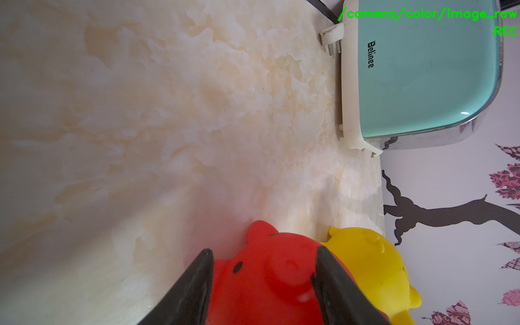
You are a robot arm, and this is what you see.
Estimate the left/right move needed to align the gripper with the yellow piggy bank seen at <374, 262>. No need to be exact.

Right by 134 mm.

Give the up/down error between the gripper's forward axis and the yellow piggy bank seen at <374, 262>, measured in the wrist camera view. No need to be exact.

Down by 117 mm.

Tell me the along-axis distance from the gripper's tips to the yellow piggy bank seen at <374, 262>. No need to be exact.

~78 mm.

